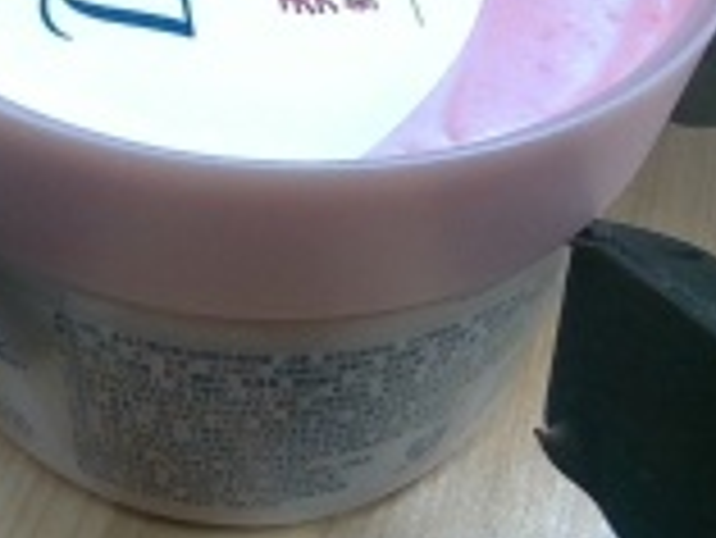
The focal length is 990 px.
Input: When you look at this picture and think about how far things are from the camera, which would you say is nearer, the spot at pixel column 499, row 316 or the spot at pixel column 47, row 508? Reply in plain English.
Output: In this photo, of the spot at pixel column 499, row 316 and the spot at pixel column 47, row 508, the one closer to the camera is the spot at pixel column 499, row 316.
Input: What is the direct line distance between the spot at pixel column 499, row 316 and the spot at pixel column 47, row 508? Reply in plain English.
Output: The distance of the spot at pixel column 499, row 316 from the spot at pixel column 47, row 508 is about 0.067 m.
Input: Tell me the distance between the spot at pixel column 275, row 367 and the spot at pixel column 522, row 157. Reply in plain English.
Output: From the spot at pixel column 275, row 367 to the spot at pixel column 522, row 157 it is 0.029 m.
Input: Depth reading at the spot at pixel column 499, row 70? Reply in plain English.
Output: Measured from the camera, the spot at pixel column 499, row 70 is 0.081 m away.
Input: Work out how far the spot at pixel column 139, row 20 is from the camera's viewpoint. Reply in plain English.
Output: From the lens, the spot at pixel column 139, row 20 is about 0.078 m away.
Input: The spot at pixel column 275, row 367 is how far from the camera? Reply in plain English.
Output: The range from the camera to the spot at pixel column 275, row 367 is 0.090 m.
